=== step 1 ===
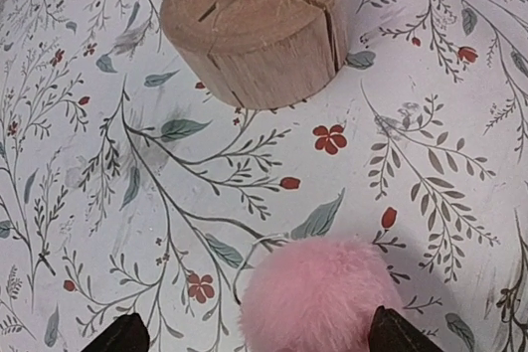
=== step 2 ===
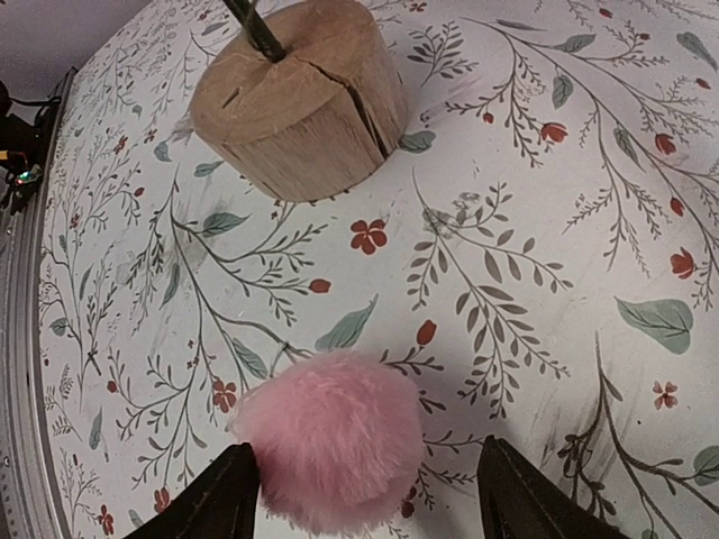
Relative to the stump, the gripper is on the right.
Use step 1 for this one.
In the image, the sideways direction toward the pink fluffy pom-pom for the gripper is right.
